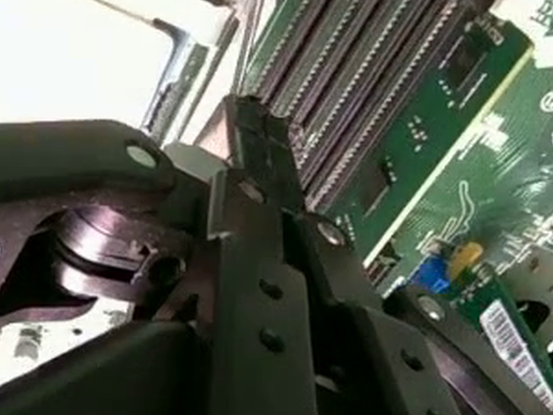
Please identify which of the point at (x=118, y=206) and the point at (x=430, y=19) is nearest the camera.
The point at (x=118, y=206)
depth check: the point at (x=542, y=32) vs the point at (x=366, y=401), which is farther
The point at (x=542, y=32)
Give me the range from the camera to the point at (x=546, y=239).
211 mm
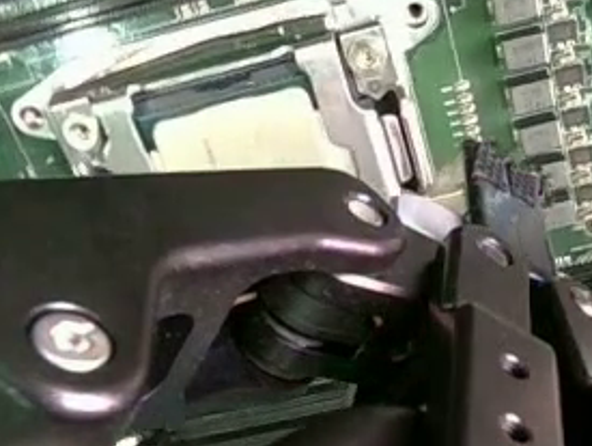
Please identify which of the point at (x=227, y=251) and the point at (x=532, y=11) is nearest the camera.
The point at (x=227, y=251)
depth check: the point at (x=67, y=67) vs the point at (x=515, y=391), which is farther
The point at (x=67, y=67)
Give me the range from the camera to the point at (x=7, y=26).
206 mm
